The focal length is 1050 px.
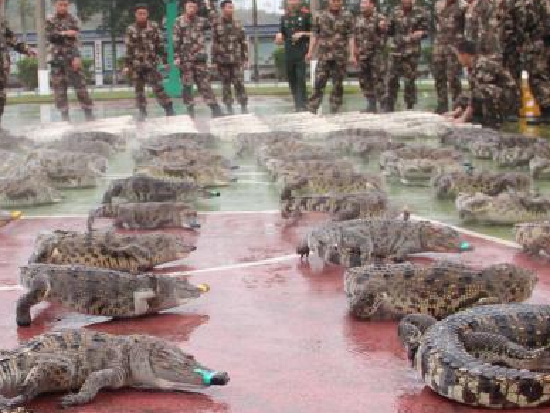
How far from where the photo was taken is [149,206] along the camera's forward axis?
311 inches

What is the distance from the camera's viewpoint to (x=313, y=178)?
8971 mm

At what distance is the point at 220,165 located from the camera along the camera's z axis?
10.6 meters

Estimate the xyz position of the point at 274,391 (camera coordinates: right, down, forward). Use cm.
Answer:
(0, 71, 405)

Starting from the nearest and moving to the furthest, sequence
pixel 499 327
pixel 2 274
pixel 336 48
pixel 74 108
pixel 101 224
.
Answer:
pixel 499 327 → pixel 2 274 → pixel 101 224 → pixel 336 48 → pixel 74 108

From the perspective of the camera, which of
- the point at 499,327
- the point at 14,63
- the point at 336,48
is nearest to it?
the point at 499,327

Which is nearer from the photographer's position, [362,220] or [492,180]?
[362,220]

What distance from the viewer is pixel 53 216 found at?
347 inches

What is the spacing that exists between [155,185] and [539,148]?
14.7ft

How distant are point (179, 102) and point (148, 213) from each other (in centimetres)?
1722

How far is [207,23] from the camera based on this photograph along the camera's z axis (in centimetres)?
2055

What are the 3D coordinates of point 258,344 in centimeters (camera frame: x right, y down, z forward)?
(-7, 62, 472)

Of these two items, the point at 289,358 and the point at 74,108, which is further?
the point at 74,108

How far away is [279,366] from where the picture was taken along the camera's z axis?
4371mm

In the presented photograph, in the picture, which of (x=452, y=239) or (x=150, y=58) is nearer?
(x=452, y=239)

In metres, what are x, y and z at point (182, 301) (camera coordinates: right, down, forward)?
(-0.47, 0.48, 5.30)

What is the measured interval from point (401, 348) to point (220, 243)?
288 cm

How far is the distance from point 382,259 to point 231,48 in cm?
1479

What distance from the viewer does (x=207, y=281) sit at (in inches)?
239

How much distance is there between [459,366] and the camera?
3.81 meters

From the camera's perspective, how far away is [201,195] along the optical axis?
9.32m

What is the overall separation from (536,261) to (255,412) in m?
3.23

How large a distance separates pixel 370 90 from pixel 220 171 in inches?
395
